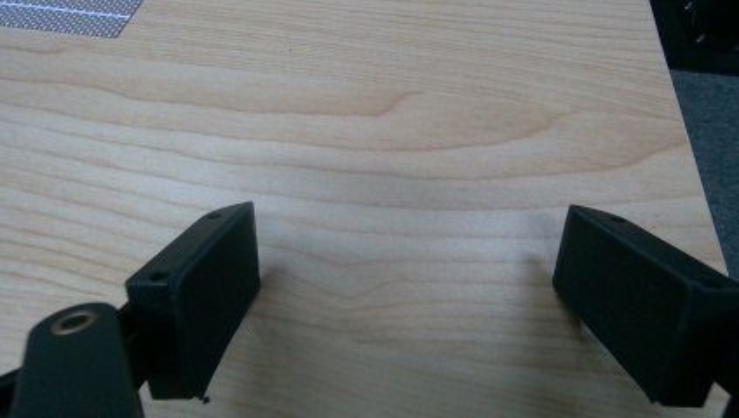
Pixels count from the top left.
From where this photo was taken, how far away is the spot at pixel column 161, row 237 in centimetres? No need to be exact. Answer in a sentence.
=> The depth of the spot at pixel column 161, row 237 is 11 cm.
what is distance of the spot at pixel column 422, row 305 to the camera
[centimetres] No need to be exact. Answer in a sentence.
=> The camera is separated from the spot at pixel column 422, row 305 by 10 cm.
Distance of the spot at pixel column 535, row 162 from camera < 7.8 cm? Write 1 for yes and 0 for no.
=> 0
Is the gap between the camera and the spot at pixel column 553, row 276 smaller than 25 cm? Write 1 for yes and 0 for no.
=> 1
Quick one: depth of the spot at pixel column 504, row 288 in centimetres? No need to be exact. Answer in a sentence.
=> The depth of the spot at pixel column 504, row 288 is 11 cm.
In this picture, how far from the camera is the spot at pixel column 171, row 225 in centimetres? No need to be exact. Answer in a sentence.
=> The distance from the camera to the spot at pixel column 171, row 225 is 12 cm.
